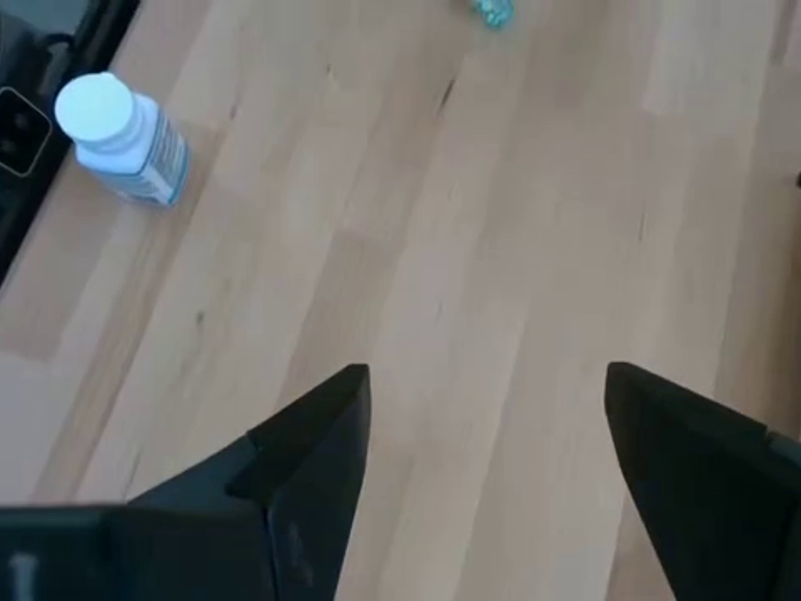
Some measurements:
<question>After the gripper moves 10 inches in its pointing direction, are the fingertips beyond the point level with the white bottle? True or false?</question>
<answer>true</answer>
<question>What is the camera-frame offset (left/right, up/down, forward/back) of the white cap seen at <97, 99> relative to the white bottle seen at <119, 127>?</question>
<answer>left: 0.5 inches, up: 0.6 inches and forward: 0.1 inches</answer>
